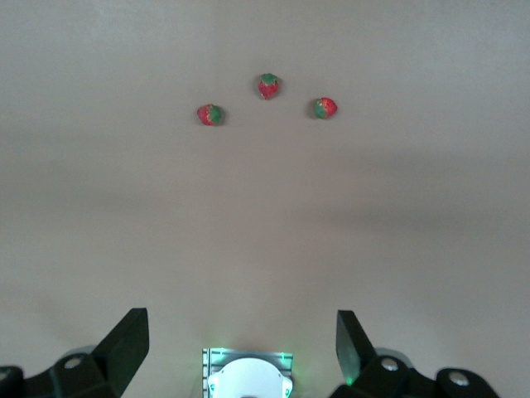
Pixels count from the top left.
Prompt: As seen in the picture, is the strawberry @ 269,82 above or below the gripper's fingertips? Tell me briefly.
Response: In the picture, the strawberry @ 269,82 is above the gripper's fingertips.

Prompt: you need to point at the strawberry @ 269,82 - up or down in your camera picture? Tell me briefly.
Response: Up, in the image.

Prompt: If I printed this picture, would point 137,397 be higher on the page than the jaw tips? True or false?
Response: False.

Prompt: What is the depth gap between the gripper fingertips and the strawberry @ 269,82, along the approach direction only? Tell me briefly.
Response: Approximately 32.5cm.

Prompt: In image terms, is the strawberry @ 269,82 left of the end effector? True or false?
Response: False

